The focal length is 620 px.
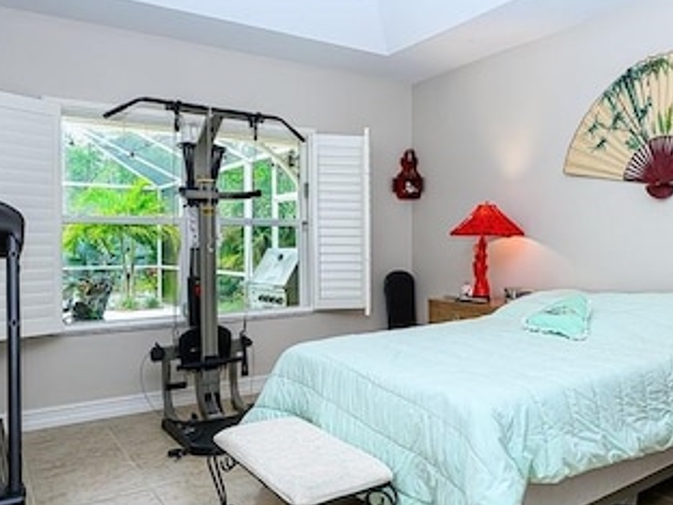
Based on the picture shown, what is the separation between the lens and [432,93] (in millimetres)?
5612

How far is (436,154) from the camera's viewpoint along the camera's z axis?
18.2ft

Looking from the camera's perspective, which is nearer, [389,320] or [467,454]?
[467,454]

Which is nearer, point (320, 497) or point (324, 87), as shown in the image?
point (320, 497)

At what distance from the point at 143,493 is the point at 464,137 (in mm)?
3552

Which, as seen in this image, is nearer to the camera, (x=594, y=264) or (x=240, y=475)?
(x=240, y=475)

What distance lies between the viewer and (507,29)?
4316 millimetres

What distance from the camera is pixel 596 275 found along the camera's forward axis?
3928 millimetres

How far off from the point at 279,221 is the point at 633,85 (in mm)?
2951

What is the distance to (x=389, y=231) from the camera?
229 inches

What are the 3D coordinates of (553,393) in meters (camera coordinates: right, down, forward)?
(0.74, 0.48, 1.99)

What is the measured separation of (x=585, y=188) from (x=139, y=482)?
3182mm

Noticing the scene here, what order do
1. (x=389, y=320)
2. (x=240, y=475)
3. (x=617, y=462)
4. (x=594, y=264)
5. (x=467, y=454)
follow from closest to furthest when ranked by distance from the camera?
(x=467, y=454) < (x=617, y=462) < (x=240, y=475) < (x=594, y=264) < (x=389, y=320)

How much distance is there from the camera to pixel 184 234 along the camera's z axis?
500 centimetres

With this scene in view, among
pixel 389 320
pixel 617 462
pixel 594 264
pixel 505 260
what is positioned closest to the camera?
pixel 617 462

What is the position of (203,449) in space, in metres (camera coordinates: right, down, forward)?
(-0.72, 1.12, 3.63)

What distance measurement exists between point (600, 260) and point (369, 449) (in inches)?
94.6

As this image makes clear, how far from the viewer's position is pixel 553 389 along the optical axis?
2010 mm

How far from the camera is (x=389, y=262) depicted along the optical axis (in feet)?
19.1

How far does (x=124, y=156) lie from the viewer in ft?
16.3

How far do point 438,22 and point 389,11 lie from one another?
565 mm

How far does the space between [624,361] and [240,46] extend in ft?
12.5

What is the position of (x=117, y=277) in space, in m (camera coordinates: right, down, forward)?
(-1.51, 0.21, 4.93)
